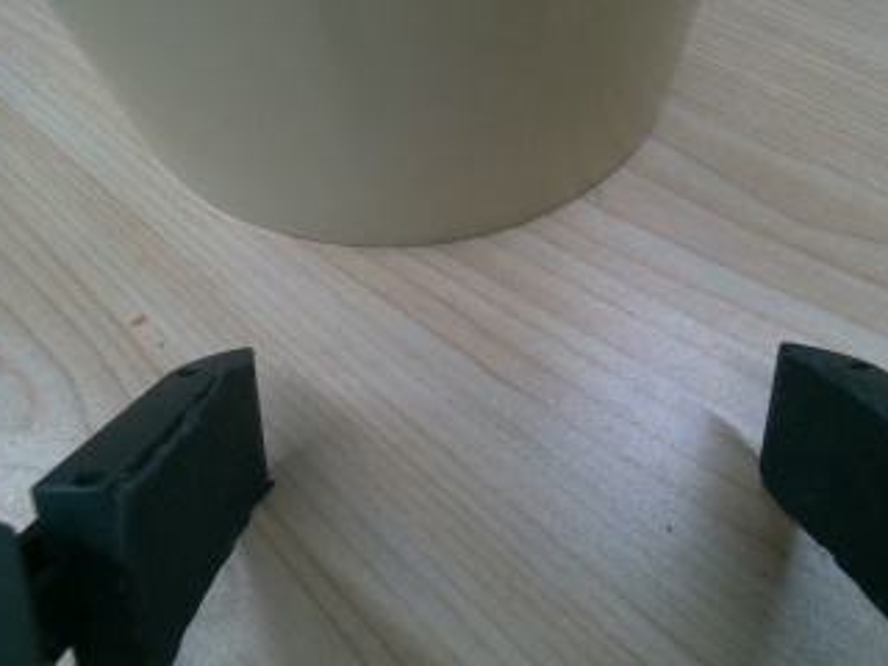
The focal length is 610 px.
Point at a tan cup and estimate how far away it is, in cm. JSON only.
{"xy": [367, 120], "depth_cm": 9.3}
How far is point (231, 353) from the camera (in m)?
0.084
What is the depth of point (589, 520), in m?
0.095
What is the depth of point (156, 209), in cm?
12.6
